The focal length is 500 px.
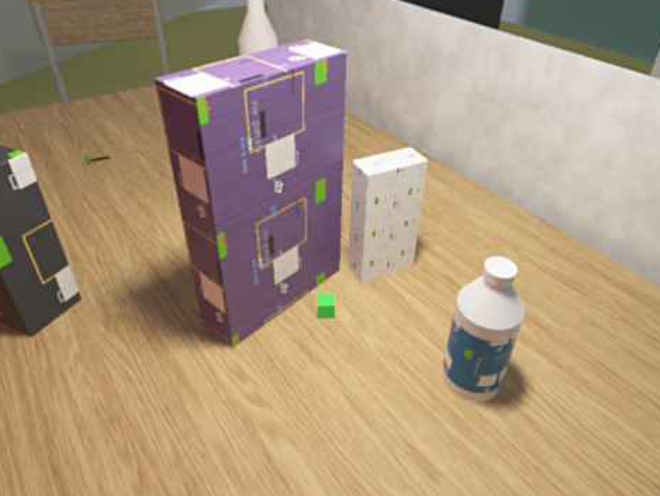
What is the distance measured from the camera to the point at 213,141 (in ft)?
1.44

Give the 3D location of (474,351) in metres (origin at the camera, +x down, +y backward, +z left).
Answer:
(0.103, -0.496, -0.146)

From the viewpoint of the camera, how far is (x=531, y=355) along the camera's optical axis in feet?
1.93

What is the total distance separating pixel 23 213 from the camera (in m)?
0.55

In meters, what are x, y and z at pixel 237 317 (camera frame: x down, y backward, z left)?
(0.078, -0.578, 0.104)

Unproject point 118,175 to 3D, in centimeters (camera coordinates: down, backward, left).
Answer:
(-13.1, -90.3, 37.4)

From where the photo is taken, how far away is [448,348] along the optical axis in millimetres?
537

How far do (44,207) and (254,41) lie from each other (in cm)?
52.8

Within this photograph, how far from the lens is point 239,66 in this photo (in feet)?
1.54

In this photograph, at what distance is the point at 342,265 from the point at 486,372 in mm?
271

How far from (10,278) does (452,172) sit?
2.322ft

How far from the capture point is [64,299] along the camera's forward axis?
0.64 meters

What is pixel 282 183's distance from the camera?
0.53 metres

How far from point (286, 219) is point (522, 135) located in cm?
47.1

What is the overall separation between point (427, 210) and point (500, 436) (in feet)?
1.34

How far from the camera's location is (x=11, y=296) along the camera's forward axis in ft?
1.87

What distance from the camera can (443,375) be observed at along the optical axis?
0.56 meters
